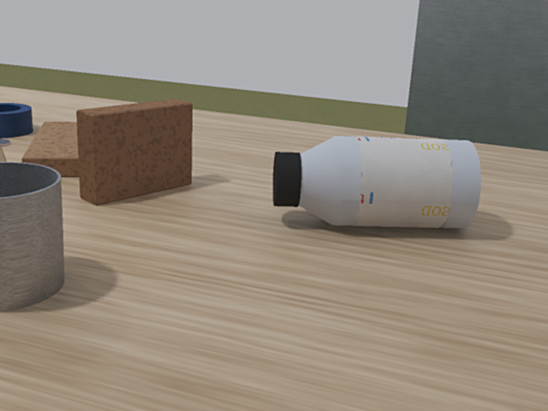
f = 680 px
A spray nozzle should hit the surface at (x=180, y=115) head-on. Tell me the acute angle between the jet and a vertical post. approximately 90 degrees
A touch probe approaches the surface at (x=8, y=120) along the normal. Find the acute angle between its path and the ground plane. approximately 0 degrees
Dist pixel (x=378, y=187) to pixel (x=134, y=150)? approximately 14.5 cm
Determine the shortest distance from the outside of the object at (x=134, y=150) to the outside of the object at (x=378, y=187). approximately 6.9 cm
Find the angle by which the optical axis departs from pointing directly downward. approximately 71 degrees
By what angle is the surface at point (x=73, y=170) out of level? approximately 90 degrees
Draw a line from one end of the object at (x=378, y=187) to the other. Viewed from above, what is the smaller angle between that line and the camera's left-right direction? approximately 4 degrees
